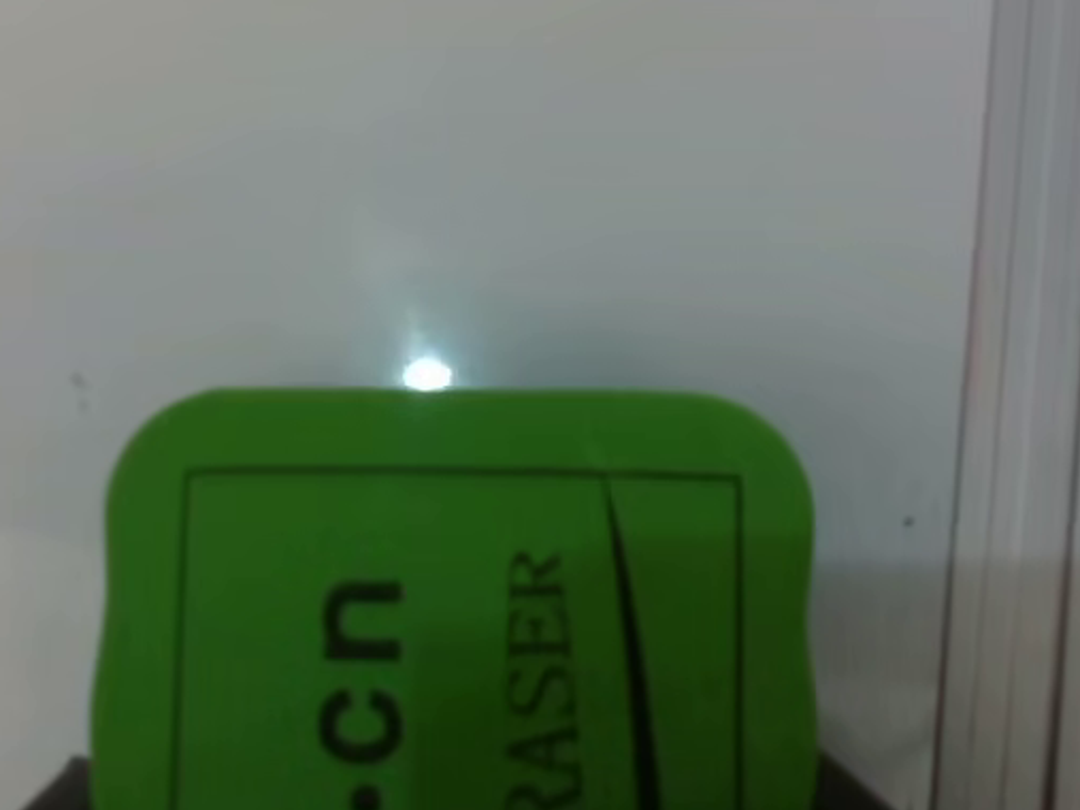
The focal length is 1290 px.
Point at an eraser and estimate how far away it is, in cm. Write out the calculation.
Location: (456, 693)
Edges: (94, 694), (812, 694)
Span in the image = 812 - 94 = 718 px
Actual span: about 5.3 cm
Distance = focal length * actual span / span in the image = 1290 * 5.3 / 718 = 9.5 cm
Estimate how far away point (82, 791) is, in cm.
10.3
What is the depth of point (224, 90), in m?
0.154
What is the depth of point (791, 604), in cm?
9.7
